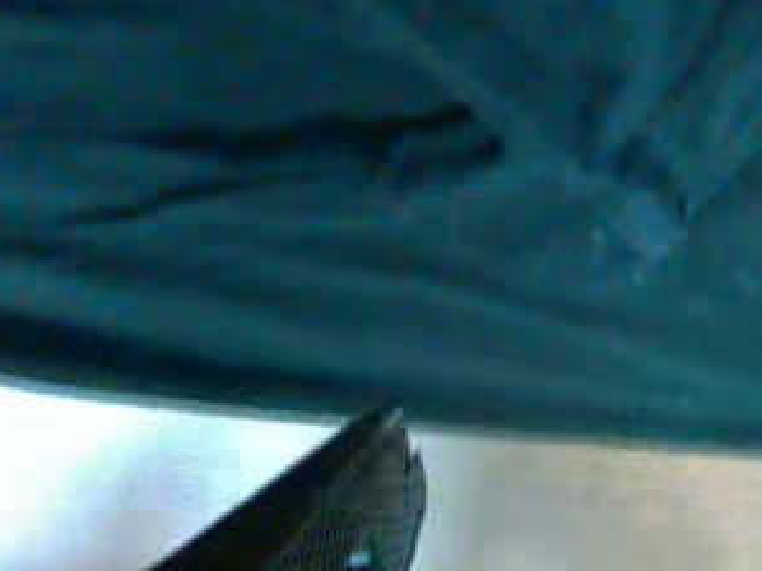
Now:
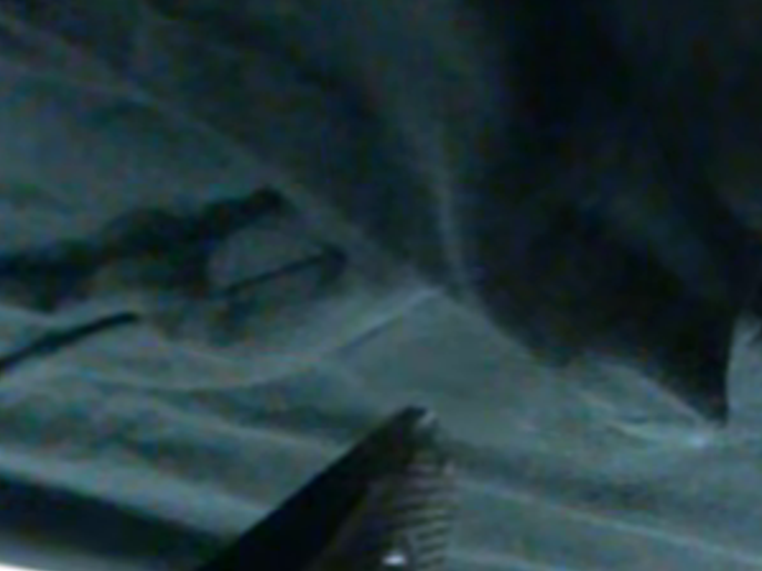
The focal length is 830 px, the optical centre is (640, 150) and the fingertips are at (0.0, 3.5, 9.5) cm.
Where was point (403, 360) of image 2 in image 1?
[476, 222]
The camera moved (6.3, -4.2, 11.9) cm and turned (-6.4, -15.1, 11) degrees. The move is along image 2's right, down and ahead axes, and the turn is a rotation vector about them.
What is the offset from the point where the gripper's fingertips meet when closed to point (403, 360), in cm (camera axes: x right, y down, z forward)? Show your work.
Match in image 1: (476, 222)
Lens distortion: small
Corrected for the turn = (476, 222) rotated by (6.4, 15.1, -11) degrees = (704, 137)
Parallax in x = 704 - 403 = 301 px
Pixels from centre = 704 - 640 = 64 px
Depth = (focal length * move right - pixels from centre * move ahead) / parallax = (830 * 6.3 - 64 * 11.9) / 301 = (5229 - 761.6) / 301 = 4467.4 / 301 = 14.8 cm
Right of the camera = (x - centre x) * depth / focal length = (403 - 640) * 14.8 / 830 = -4.2 cm
Down from the camera = (y - centre y) * depth / focal length = (360 - 150) * 14.8 / 830 = 3.7 cm
Offset = (right, down, depth) - fingertips = (-4.2, 3.7, 14.8) - (0.0, 3.5, 9.5) = (-4.2, 0.2, 5.3) cm
Between the fingers? no
